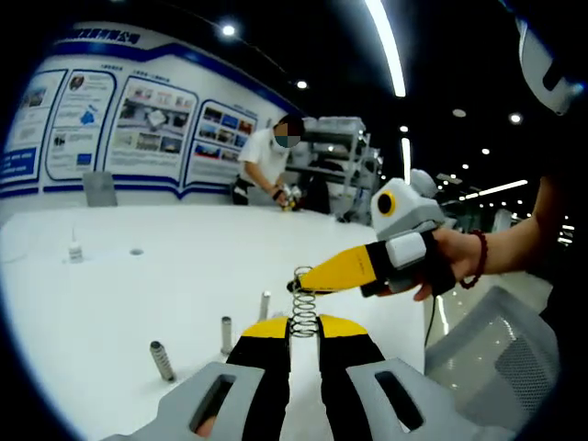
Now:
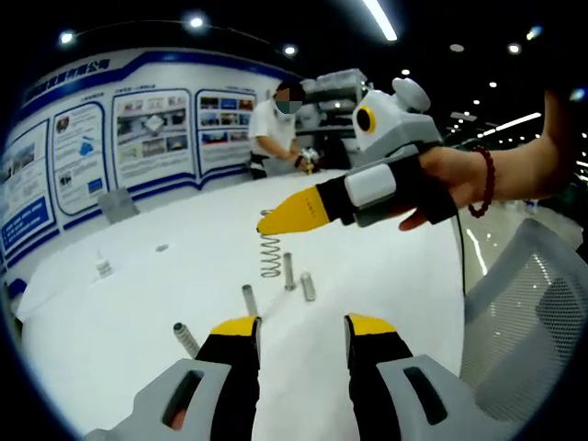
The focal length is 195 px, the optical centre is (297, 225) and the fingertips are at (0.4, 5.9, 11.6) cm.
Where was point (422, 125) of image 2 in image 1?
[432, 208]
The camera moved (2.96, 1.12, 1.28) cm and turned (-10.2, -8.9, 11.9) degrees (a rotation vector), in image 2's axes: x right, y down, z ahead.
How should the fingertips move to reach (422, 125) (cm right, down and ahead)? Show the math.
Same point in image 1: (432, 208)
Lens distortion: too large to triangulate
Depth ≈ 12.4 cm
Right of the camera ≈ 10.5 cm
Down from the camera ≈ -8.4 cm
From the fingertips = (right, down, depth) - fingertips = (10.5, -8.4, 12.4) - (0.4, 5.9, 11.6) = (10.1, -14.3, 0.8) cm
Between the fingers? no
